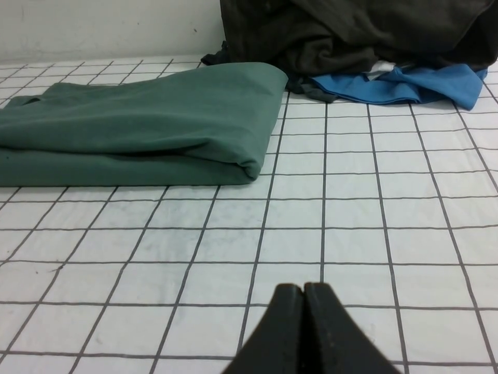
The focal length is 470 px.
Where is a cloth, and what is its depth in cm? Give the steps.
Location: (422, 84)
Endpoints: (313, 78), (481, 87)
Apparent size = √((481 - 313)² + (87 - 78)²) = 168 px
True size ≈ 19.4 cm
Distance from the camera = focal length · true size / apparent size = 470 · 19.4 / 168 = 54.3 cm
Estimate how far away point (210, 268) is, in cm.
34.1
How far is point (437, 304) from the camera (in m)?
0.30
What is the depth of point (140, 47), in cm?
74.8
